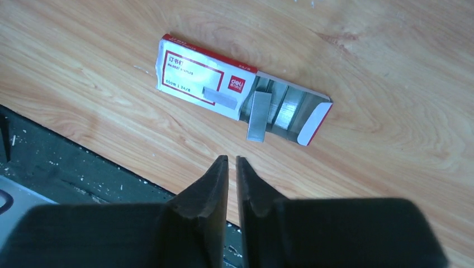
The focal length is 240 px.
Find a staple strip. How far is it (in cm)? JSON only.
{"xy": [259, 114], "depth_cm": 16.9}
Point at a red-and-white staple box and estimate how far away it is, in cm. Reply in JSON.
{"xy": [204, 83], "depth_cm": 16.6}
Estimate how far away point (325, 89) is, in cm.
16.2
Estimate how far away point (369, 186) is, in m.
0.193
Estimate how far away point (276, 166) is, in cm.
20.5
